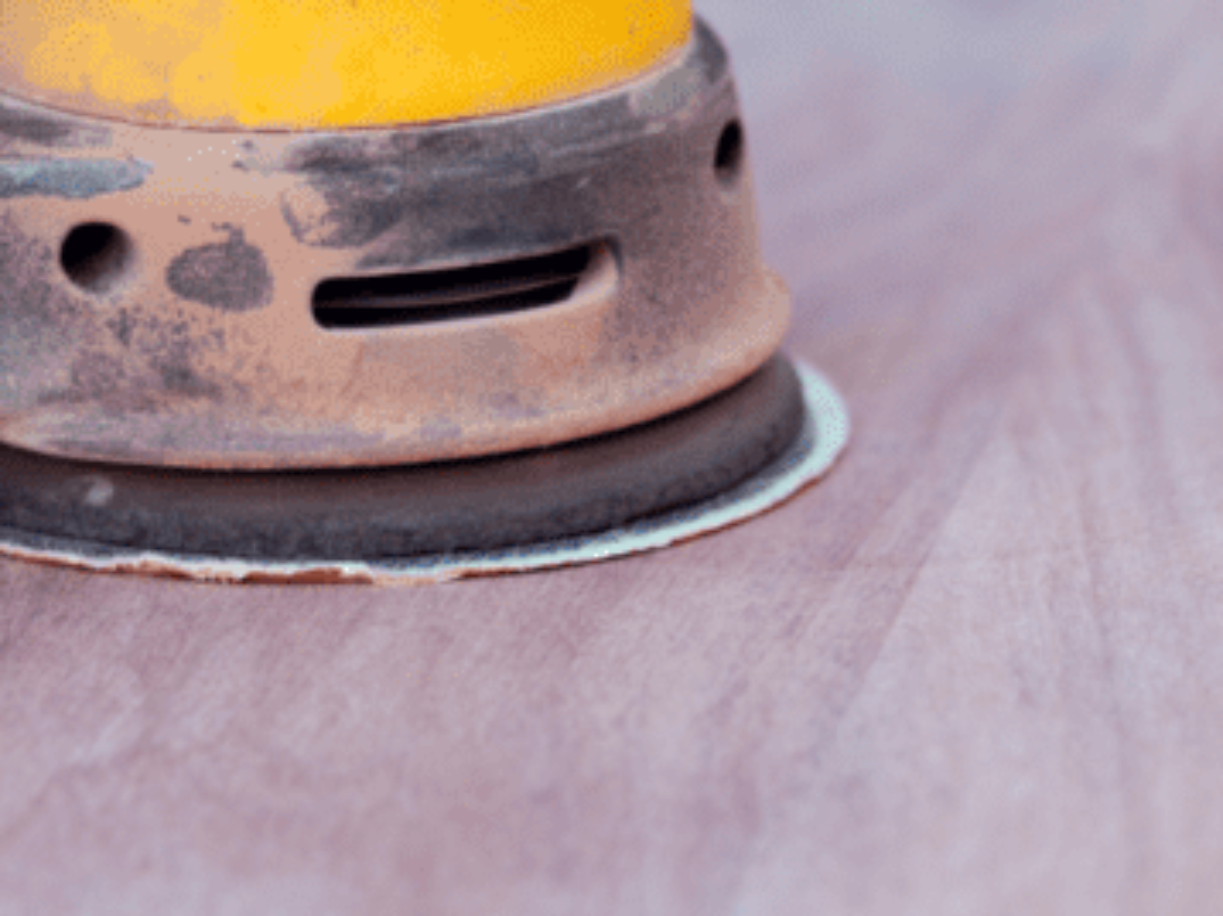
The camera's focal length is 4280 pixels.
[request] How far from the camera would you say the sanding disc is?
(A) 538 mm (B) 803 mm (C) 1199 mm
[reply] (A) 538 mm
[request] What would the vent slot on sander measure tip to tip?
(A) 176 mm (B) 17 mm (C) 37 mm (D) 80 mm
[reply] (C) 37 mm
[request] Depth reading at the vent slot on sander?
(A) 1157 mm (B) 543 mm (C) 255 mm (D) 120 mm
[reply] (B) 543 mm
